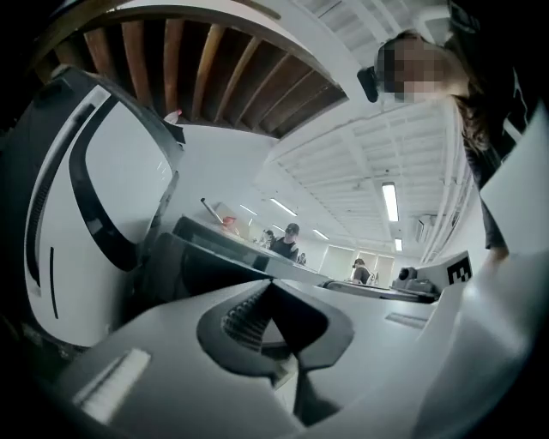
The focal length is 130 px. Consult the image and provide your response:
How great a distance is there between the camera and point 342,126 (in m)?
1.264

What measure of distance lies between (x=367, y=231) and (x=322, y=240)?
2.251m

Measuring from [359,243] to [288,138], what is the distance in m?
5.510

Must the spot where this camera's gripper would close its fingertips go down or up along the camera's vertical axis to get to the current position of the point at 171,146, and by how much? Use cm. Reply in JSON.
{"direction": "up", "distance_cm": 30.0}

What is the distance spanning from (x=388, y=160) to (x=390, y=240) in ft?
12.033

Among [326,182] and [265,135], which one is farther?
[326,182]

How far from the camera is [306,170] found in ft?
9.095

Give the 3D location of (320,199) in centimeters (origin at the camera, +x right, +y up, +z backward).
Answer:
(142.1, 56.8, -373.0)

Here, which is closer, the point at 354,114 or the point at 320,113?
the point at 354,114

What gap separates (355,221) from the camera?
3.932 m

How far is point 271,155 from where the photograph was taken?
2386mm

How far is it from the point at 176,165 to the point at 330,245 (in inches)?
253.45

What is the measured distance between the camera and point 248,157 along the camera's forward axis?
1.826 metres

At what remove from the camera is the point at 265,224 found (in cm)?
528.5

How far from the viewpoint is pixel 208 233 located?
0.227 meters

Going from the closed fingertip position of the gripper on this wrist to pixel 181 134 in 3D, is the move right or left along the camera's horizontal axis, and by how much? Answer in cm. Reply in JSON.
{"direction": "left", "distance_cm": 41.0}

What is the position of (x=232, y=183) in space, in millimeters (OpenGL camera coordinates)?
(-568, 489, -1763)

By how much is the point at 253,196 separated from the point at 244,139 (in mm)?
2985

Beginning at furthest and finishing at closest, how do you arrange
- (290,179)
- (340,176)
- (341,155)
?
1. (290,179)
2. (340,176)
3. (341,155)

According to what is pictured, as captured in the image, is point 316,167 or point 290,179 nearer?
point 316,167

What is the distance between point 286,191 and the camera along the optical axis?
3946mm

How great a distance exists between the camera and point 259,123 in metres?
1.709

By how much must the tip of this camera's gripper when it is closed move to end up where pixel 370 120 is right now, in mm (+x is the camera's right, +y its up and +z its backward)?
(1032, 1103, -884)

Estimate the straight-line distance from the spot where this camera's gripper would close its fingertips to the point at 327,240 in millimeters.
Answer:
6443

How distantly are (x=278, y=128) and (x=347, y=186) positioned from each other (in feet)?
6.403

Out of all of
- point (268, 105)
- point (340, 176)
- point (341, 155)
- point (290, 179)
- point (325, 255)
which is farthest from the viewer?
point (325, 255)

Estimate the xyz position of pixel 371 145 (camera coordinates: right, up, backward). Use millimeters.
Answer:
(1469, 1096, -1518)
